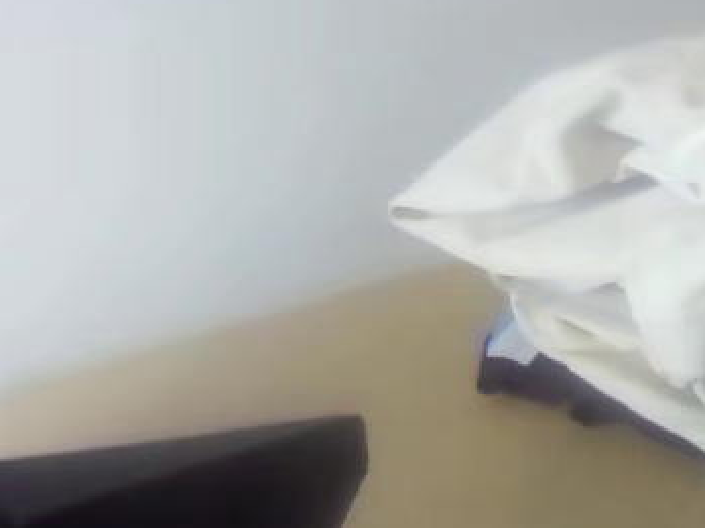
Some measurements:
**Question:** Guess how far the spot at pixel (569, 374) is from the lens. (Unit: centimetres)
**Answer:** Roughly 31.8 centimetres

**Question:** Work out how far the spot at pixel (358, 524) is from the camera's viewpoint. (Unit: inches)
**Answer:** Roughly 12.6 inches

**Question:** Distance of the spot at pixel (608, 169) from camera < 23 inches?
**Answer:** Yes

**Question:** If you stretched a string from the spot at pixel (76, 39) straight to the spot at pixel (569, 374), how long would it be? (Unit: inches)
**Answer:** Roughly 29.2 inches

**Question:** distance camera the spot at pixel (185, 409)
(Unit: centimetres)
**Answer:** Roughly 54.0 centimetres

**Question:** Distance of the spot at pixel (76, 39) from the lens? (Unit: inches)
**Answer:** Roughly 31.5 inches

